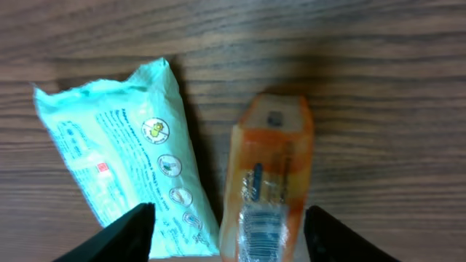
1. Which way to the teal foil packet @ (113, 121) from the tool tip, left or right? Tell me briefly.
Relative to the gripper, the teal foil packet @ (113, 121) is on the left.
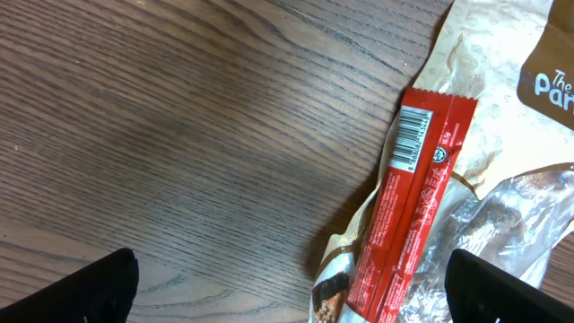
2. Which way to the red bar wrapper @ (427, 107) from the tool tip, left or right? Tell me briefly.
Relative to the gripper, the red bar wrapper @ (427, 107) is on the right.
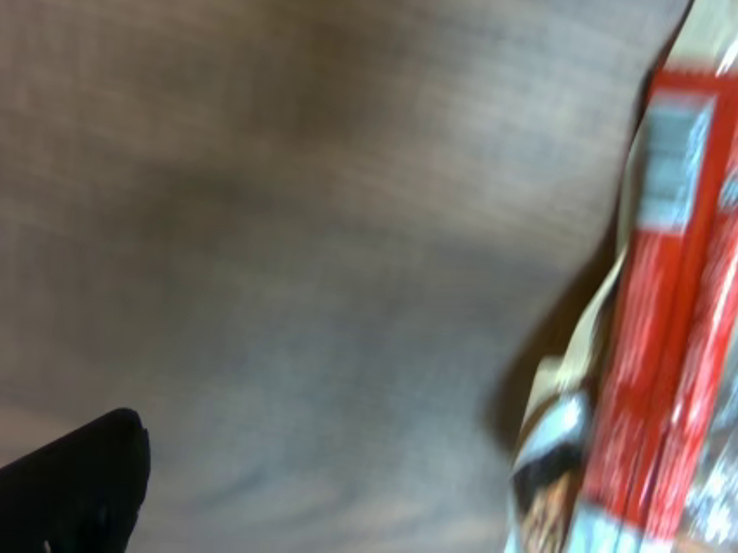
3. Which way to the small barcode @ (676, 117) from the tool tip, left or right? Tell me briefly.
Relative to the gripper, the small barcode @ (676, 117) is on the right.
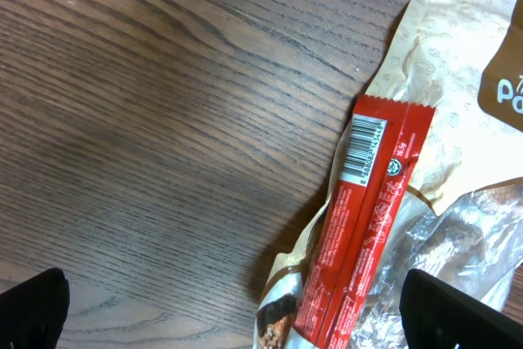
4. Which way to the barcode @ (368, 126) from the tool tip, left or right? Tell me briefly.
Relative to the gripper, the barcode @ (368, 126) is on the right.
